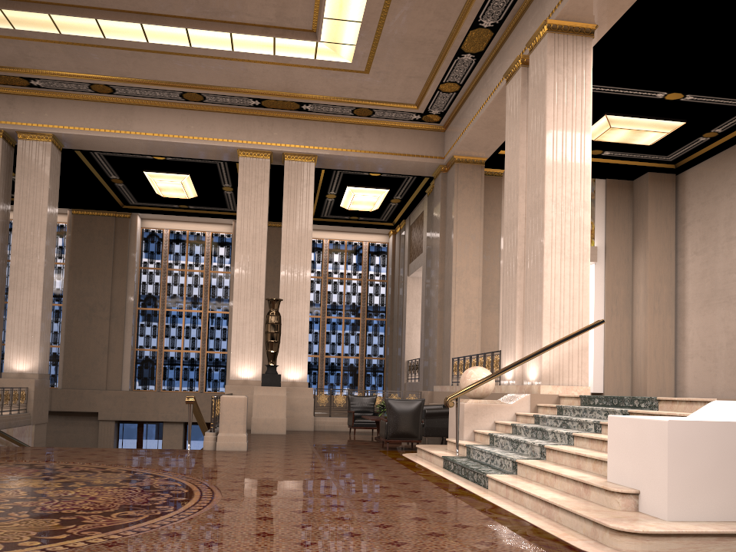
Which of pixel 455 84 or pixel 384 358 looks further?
pixel 384 358

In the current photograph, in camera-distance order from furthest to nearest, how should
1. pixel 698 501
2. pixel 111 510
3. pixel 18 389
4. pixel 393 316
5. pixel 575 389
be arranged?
pixel 393 316
pixel 18 389
pixel 575 389
pixel 111 510
pixel 698 501

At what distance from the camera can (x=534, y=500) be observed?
17.6ft

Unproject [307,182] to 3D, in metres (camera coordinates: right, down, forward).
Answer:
(-1.41, -2.15, 16.01)

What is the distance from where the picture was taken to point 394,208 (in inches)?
827

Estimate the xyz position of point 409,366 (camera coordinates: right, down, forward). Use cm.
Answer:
(125, 273, 2026)

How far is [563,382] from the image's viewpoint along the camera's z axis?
940cm

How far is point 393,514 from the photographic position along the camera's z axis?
5.03 m

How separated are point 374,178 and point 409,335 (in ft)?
16.7

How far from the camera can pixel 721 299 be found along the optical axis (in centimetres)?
1450

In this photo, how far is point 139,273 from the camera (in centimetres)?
2232

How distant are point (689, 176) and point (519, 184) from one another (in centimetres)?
737

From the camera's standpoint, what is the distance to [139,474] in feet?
22.7

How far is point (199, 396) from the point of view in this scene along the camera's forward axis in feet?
68.9

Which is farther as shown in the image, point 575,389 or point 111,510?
point 575,389

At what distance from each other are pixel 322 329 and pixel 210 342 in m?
3.73

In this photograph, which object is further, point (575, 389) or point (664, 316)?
point (664, 316)

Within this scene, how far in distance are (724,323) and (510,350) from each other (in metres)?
6.44

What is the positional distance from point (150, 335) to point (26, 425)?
838cm

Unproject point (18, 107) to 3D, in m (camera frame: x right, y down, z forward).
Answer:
(-7.59, -3.61, 15.21)

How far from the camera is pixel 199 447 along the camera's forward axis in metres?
21.2

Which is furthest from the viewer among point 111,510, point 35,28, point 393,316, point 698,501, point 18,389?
point 393,316

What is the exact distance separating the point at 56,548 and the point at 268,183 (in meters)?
12.7
